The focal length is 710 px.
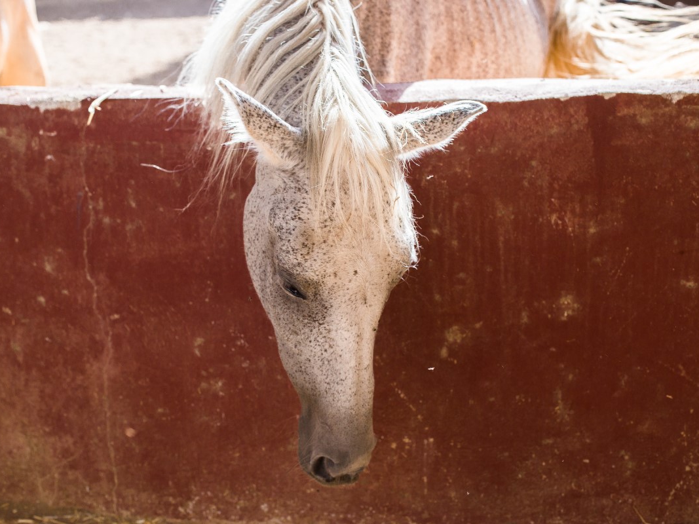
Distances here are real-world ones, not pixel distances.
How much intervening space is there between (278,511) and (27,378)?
90cm

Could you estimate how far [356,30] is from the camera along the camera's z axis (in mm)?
1761

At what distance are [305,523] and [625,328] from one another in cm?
115

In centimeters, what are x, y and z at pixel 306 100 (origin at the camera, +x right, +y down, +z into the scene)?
(-9, -35, 153)

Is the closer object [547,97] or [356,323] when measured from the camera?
[356,323]

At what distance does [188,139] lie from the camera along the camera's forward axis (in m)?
1.94

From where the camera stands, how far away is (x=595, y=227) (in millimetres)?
1944

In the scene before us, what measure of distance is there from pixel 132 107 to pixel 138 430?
100 centimetres

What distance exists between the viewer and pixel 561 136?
6.18 feet

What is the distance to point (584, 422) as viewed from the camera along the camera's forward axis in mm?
2100

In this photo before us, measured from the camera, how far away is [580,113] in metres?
1.87

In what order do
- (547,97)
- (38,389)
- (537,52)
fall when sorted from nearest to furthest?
(547,97) < (38,389) < (537,52)

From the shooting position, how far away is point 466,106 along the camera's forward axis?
4.85 feet

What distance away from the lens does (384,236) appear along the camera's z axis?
1443 mm

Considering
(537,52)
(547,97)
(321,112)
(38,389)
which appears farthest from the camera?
(537,52)

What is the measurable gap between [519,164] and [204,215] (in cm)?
88

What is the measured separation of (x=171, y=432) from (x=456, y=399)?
0.90 metres

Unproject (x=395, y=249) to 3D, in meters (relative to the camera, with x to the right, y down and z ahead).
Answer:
(0.09, -0.03, 1.47)

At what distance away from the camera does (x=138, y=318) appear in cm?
212

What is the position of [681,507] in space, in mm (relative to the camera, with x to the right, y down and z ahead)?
(1001, 740, 2166)

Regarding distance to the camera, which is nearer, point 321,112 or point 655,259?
point 321,112

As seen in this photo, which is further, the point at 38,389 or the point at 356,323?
the point at 38,389

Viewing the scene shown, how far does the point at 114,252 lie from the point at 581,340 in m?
1.37
